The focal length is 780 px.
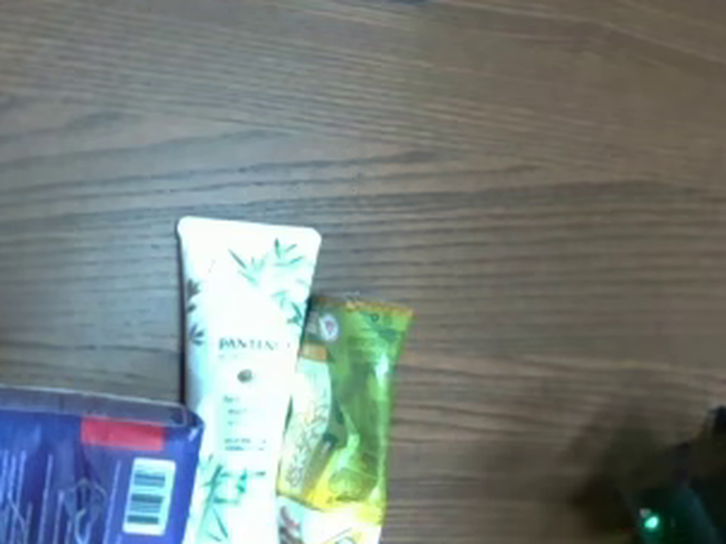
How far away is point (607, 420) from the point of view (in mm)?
505

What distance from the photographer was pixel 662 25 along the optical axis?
54.7cm

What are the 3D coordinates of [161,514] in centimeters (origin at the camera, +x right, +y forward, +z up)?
(-9.1, 34.6, -11.0)

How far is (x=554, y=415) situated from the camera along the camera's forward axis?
1.611 feet

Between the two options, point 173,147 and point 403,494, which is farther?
point 403,494

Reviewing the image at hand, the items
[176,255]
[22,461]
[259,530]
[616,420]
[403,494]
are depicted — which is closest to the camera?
[22,461]

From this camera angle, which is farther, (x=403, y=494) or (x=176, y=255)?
(x=403, y=494)

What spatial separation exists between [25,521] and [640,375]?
38.0cm

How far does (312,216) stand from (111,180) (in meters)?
0.112

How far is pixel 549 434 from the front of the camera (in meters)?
0.489

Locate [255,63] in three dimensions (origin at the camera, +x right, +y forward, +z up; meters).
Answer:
(-0.062, 0.436, 0.118)

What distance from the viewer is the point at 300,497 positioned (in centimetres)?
38.3

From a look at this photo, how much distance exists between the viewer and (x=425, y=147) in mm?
472

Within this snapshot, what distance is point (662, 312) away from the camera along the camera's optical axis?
52.8cm

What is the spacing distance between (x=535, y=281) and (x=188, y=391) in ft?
0.744

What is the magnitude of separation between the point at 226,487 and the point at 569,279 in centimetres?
25.6

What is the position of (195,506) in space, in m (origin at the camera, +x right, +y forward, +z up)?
(-0.081, 0.367, -0.112)

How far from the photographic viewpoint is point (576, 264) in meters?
0.506

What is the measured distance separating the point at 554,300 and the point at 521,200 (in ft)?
0.218

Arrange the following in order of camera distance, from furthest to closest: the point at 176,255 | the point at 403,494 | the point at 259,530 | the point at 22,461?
the point at 403,494 → the point at 176,255 → the point at 259,530 → the point at 22,461

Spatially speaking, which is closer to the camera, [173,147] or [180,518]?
[180,518]

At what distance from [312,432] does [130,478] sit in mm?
94

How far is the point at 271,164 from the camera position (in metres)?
0.435
